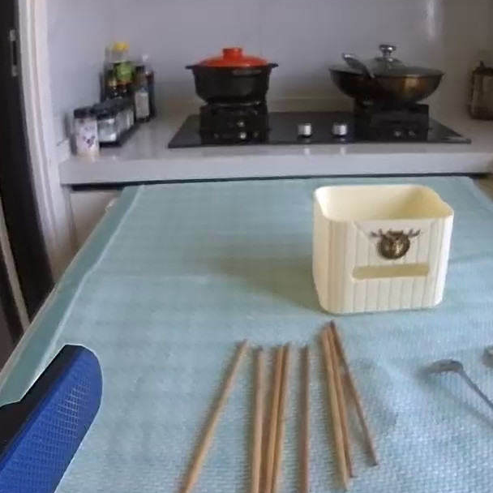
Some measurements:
teleop here, will the red-lidded pot fit between the pads at 90 mm open? -> no
What's the z-distance of the cream utensil holder at (381, 240) from the camera? -> approx. 574 mm
How far is the red-lidded pot at (232, 75) to the cream utensil holder at (381, 240)? -> approx. 820 mm
How far is the red-lidded pot from me, looking through this camera? -> approx. 1247 mm
